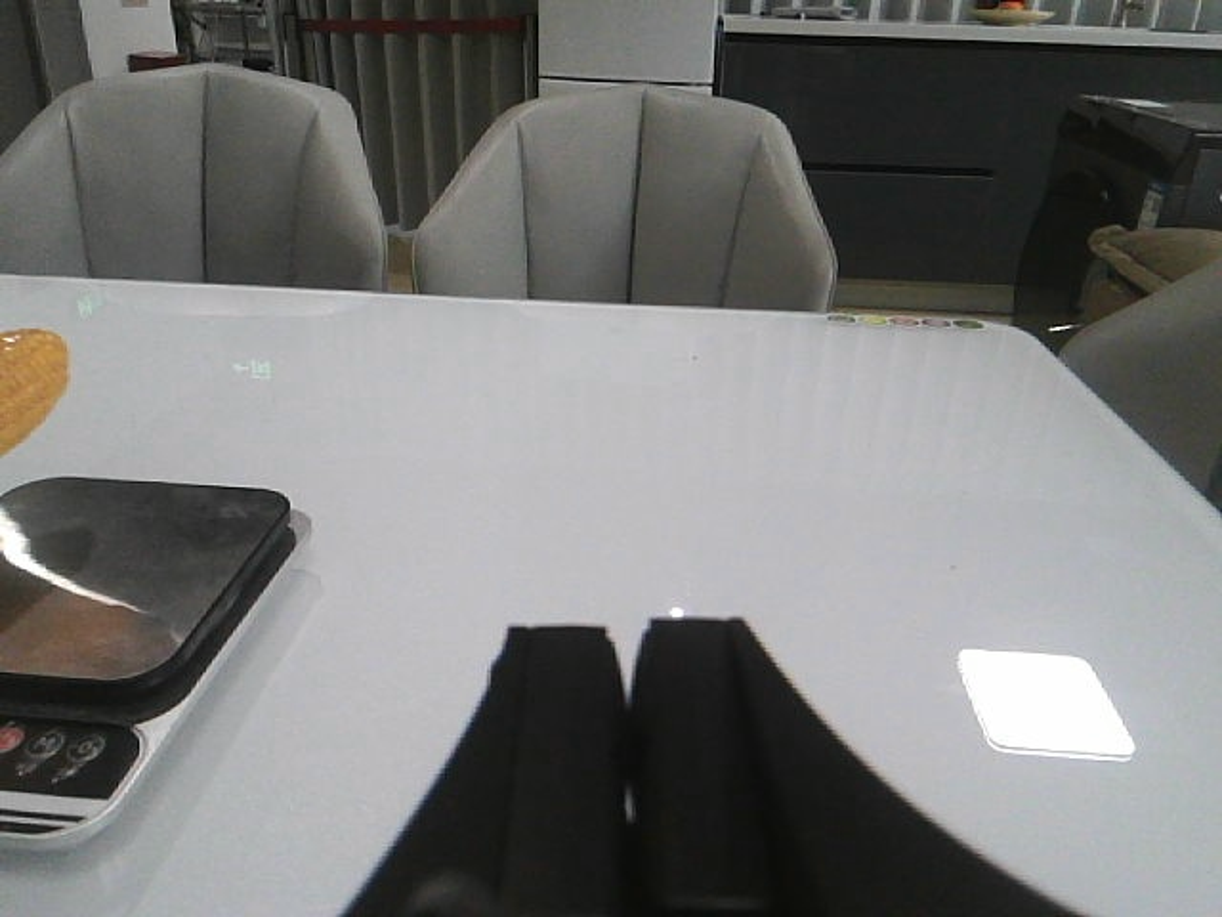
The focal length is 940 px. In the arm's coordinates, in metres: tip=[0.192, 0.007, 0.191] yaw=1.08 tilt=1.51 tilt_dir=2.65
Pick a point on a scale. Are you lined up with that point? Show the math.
Scale: at (115, 595)
Going straight down, the gripper lands at: (629, 694)
Error right in the picture ≈ -0.200 m
Error up in the picture ≈ 0.224 m
Picture right, in the arm's axes = (cos(yaw), sin(yaw)) = (cos(1.08), sin(1.08)) = (0.471, 0.882)
Picture up, in the arm's axes = (-sin(yaw), cos(yaw)) = (-0.882, 0.471)
Move = error right × picture right + error up × picture up = -0.200 × (0.471, 0.882) + 0.224 × (-0.882, 0.471) = (-0.292, -0.071) m
New position = tip + move = (0.192, 0.007) + (-0.292, -0.071) = (-0.100, -0.064) m
Distance to move = √((-0.292)² + (-0.071)²) = 0.301 m
Lined up (within 0.02 m)? 0.301 ≥ 0.02, so no
